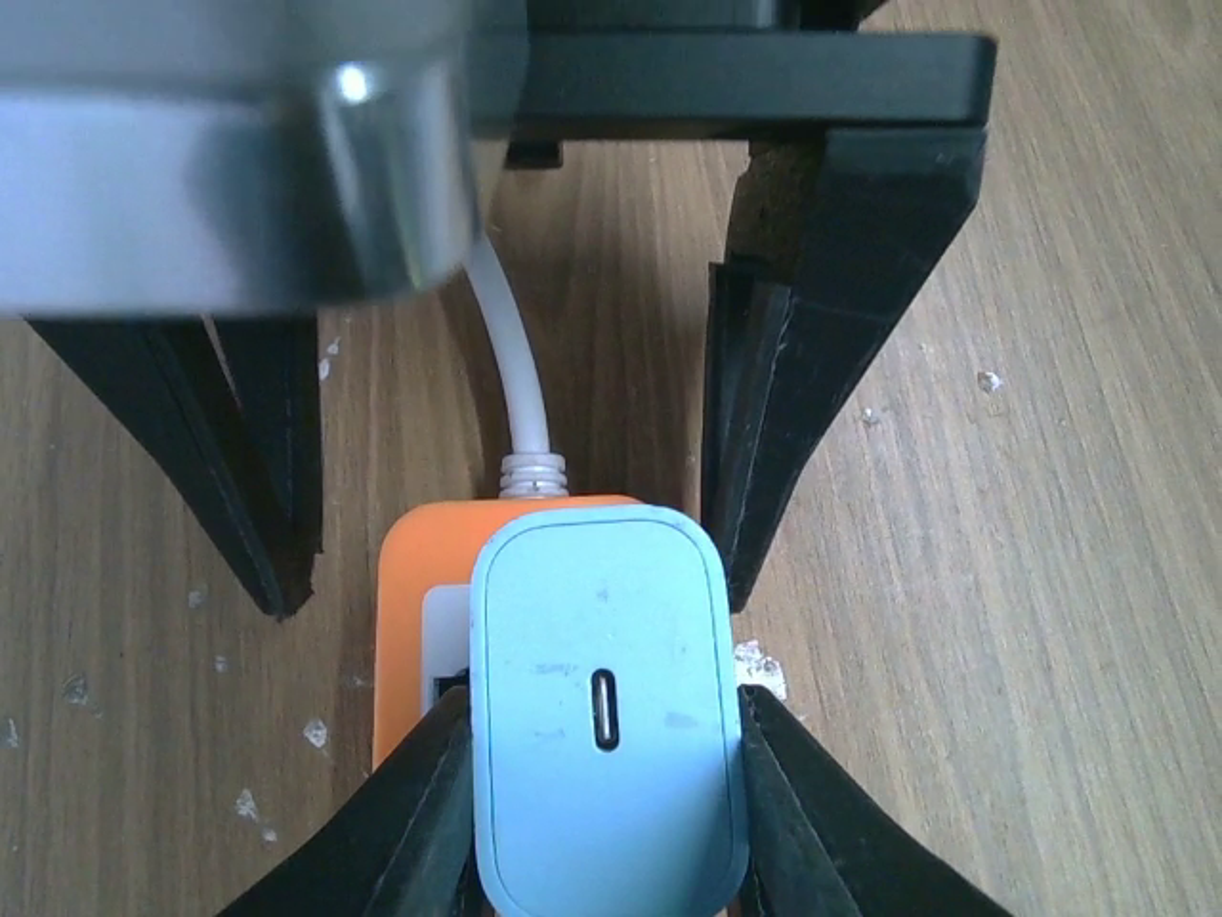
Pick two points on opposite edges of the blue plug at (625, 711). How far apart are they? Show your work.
Physical size ≈ 2.7 cm
Opposite edges: (472, 718), (737, 707)
Apparent size = √((737 − 472)² + (718 − 707)²) = 265 px
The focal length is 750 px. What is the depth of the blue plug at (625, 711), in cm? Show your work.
Depth = focal length × physical size ÷ apparent size = 750 × 2.7 ÷ 265 = 7.6 cm
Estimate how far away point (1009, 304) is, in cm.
16.9
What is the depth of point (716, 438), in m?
0.13
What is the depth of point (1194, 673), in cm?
14.6
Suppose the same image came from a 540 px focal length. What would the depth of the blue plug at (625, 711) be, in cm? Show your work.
Depth = focal length × physical size ÷ apparent size = 540 × 2.7 ÷ 265 = 5.5 cm
